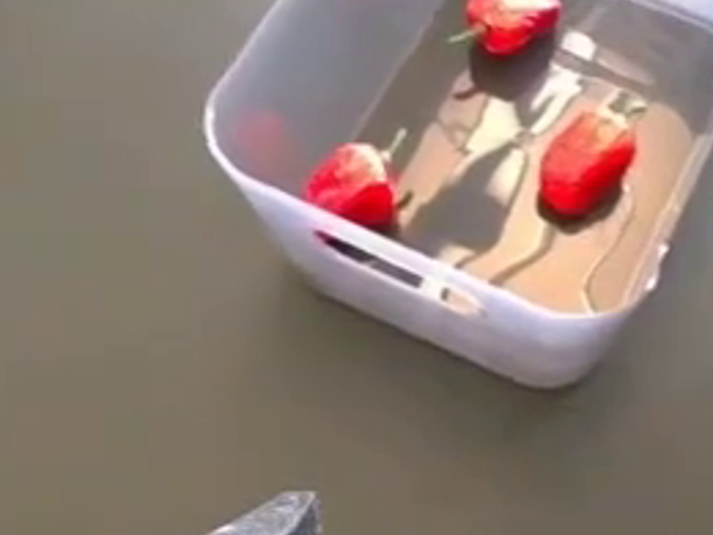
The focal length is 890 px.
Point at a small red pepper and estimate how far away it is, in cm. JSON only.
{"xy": [514, 4], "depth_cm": 34.0}
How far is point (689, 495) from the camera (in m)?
0.304
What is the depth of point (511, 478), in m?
0.305
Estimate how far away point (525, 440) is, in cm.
31.0
